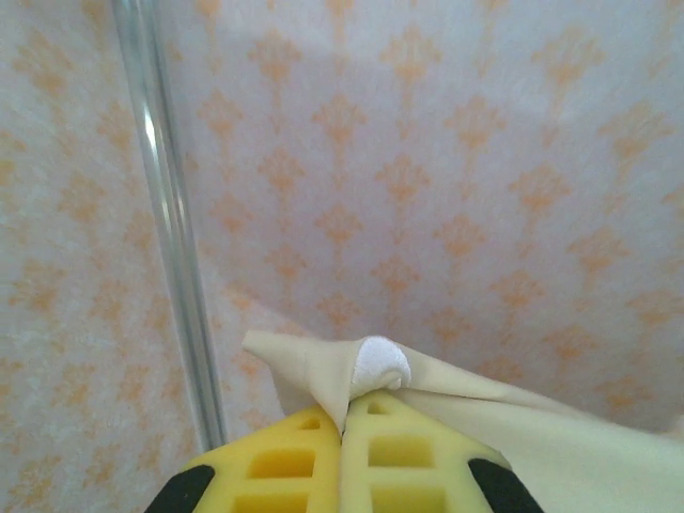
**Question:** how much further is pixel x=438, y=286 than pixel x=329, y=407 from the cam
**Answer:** 42.8 centimetres

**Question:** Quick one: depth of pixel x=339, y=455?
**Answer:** 6.6 centimetres

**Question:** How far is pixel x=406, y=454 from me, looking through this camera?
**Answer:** 7.1 centimetres

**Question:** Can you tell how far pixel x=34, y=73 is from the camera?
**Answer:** 36.0 centimetres

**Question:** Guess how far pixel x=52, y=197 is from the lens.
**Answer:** 39.0 centimetres

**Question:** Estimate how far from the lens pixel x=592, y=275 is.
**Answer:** 45.5 centimetres

